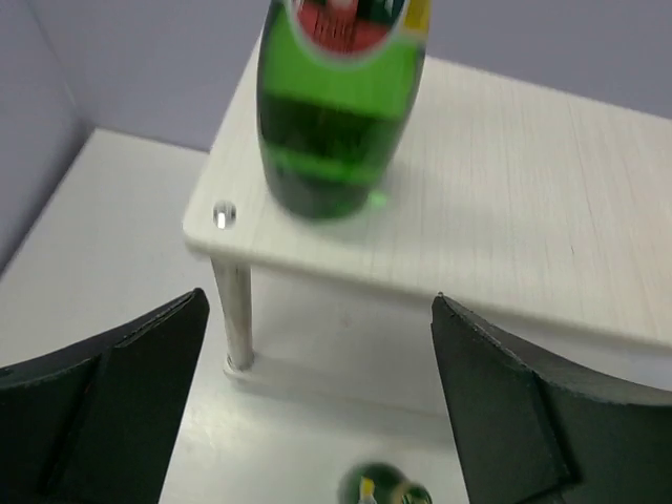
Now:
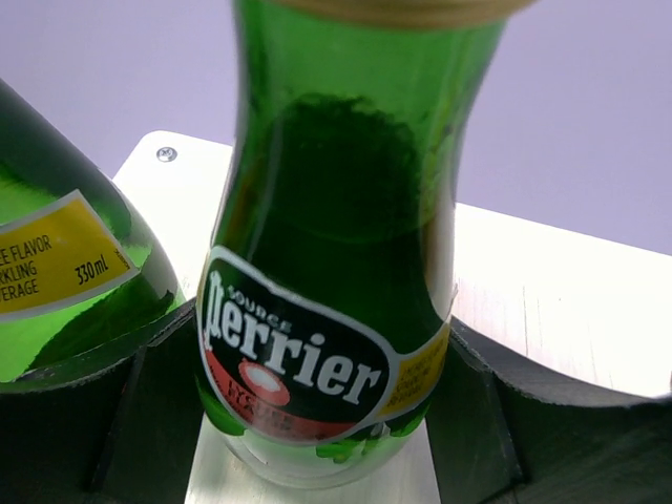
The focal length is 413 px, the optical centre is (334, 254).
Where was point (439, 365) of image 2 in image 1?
on the gripper
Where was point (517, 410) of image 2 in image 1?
on the gripper
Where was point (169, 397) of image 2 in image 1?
on the gripper
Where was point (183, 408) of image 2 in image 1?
on the gripper
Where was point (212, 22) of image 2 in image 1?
out of view
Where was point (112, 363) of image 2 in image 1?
on the gripper
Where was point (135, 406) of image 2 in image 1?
on the gripper
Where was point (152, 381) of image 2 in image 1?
on the gripper
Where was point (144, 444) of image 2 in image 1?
on the gripper
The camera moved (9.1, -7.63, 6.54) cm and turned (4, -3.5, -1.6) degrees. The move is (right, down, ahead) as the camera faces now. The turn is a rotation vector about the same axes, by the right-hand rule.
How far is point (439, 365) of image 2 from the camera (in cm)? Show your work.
Match in image 1: it moves with the camera, so can't triangulate
Depth by eye ≈ 10.4 cm
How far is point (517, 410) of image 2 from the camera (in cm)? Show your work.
Match in image 1: it moves with the camera, so can't triangulate
Depth by eye ≈ 6.5 cm
